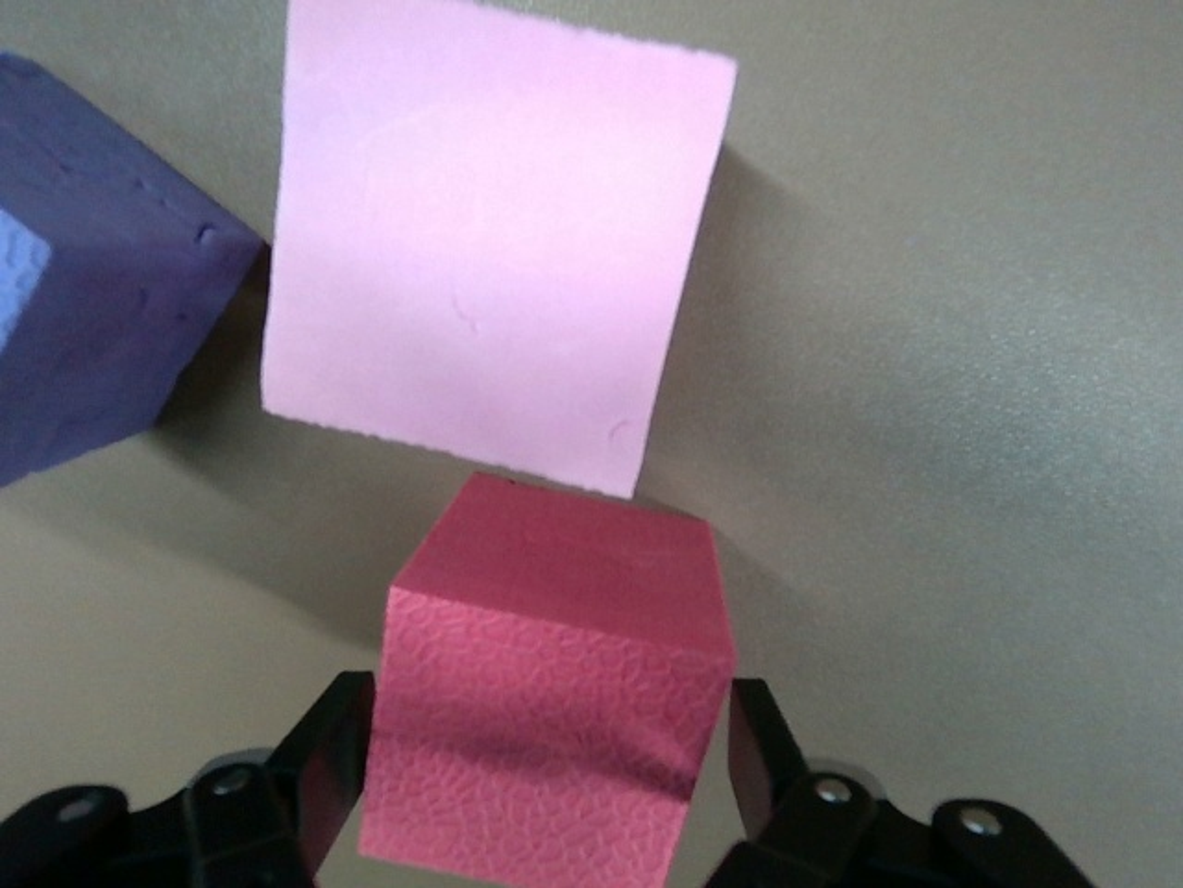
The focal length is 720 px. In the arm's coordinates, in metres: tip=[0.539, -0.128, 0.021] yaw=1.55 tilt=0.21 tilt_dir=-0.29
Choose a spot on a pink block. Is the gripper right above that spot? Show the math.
Pink block: at (492, 243)
Going straight down, the gripper lands at: (552, 722)
Offset right in the picture: about -0.001 m
Offset up in the picture: about 0.107 m
Picture right, in the arm's axes = (cos(yaw), sin(yaw)) = (cos(1.55), sin(1.55)) = (0.021, 1.000)
Picture up, in the arm's axes = (-sin(yaw), cos(yaw)) = (-1.000, 0.021)
Move = offset right * picture right + offset up * picture up = -0.001 * (0.021, 1.000) + 0.107 * (-1.000, 0.021) = (-0.107, 0.001) m
Goal = tip + move = (0.539, -0.128) + (-0.107, 0.001) = (0.432, -0.127) m
Length of the move = sqrt((-0.107)^2 + 0.001^2) = 0.107 m
Lined up (within 0.02 m)? 0.107 >= 0.02, so no
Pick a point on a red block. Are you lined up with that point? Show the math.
Red block: at (555, 715)
Going straight down, the gripper lands at: (552, 722)
Offset right in the picture: about 0.005 m
Offset up in the picture: about 0.028 m
Picture right, in the arm's axes = (cos(yaw), sin(yaw)) = (cos(1.55), sin(1.55)) = (0.021, 1.000)
Picture up, in the arm's axes = (-sin(yaw), cos(yaw)) = (-1.000, 0.021)
Move = offset right * picture right + offset up * picture up = 0.005 * (0.021, 1.000) + 0.028 * (-1.000, 0.021) = (-0.028, 0.006) m
Goal = tip + move = (0.539, -0.128) + (-0.028, 0.006) = (0.511, -0.122) m
Length of the move = sqrt((-0.028)^2 + 0.006^2) = 0.029 m
Lined up (within 0.02 m)? 0.029 >= 0.02, so no
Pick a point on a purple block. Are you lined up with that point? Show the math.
Purple block: at (93, 315)
Going straight down, the gripper lands at: (552, 722)
Offset right in the picture: about -0.074 m
Offset up in the picture: about 0.095 m
Picture right, in the arm's axes = (cos(yaw), sin(yaw)) = (cos(1.55), sin(1.55)) = (0.021, 1.000)
Picture up, in the arm's axes = (-sin(yaw), cos(yaw)) = (-1.000, 0.021)
Move = offset right * picture right + offset up * picture up = -0.074 * (0.021, 1.000) + 0.095 * (-1.000, 0.021) = (-0.097, -0.072) m
Goal = tip + move = (0.539, -0.128) + (-0.097, -0.072) = (0.442, -0.200) m
Length of the move = sqrt((-0.097)^2 + (-0.072)^2) = 0.121 m
Lined up (within 0.02 m)? 0.121 >= 0.02, so no
